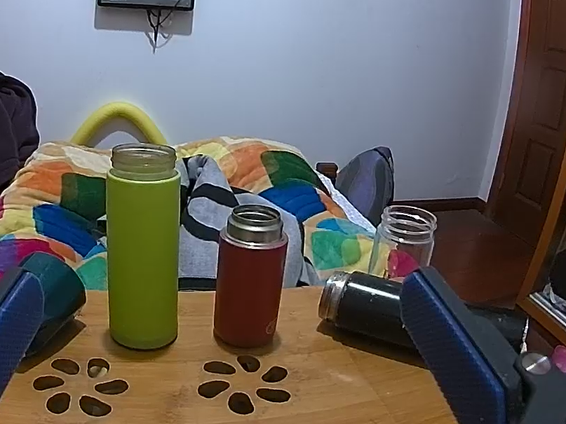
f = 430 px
What's the grasp width for the green bottle at (142,184), in cm? Reply in plain English. roughly 6.0 cm
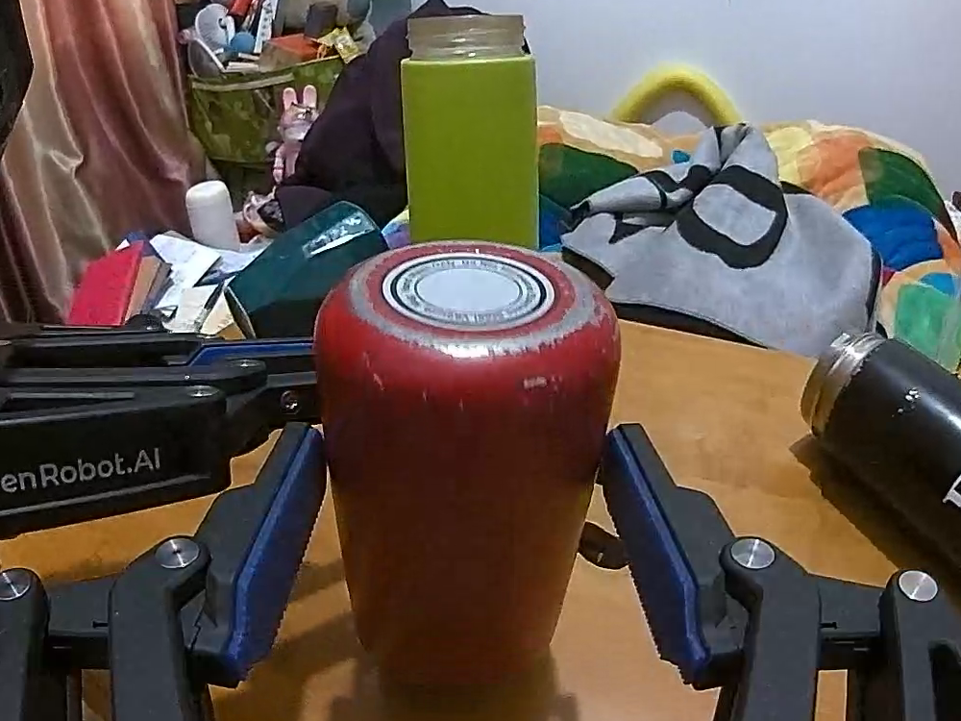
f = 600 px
What's the grasp width for the red cup at (468,366), in cm? Reply in plain English. roughly 5.3 cm
